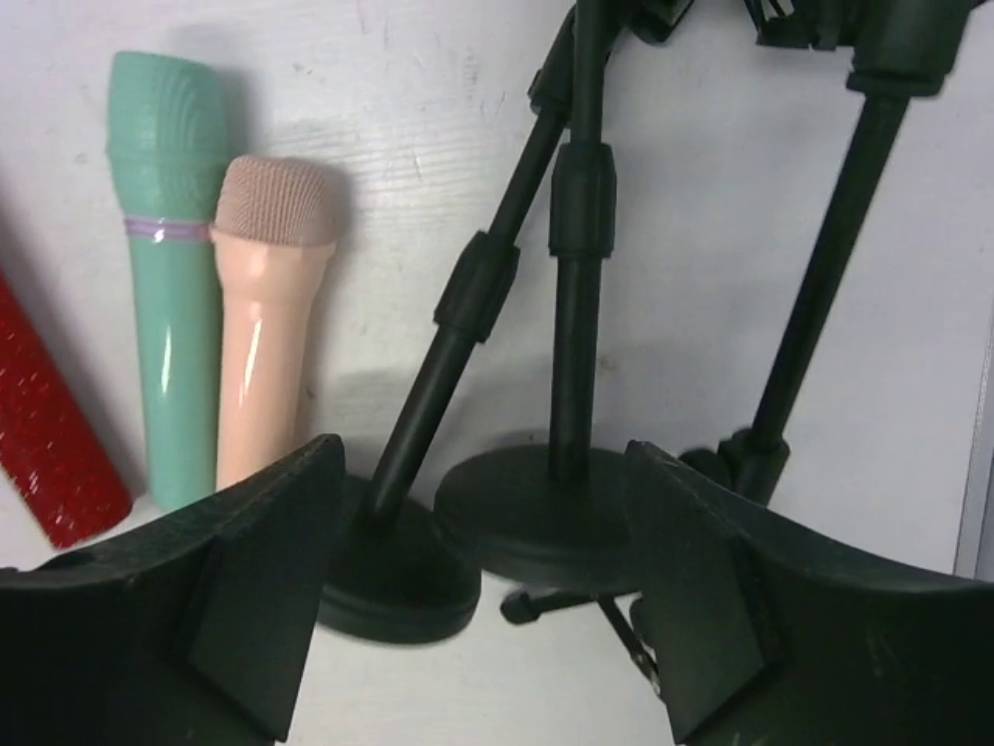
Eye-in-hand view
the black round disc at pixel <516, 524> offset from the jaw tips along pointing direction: 1.6 cm
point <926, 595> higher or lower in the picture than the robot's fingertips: lower
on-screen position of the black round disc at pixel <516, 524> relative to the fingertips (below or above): below
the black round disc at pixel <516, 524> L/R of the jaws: right
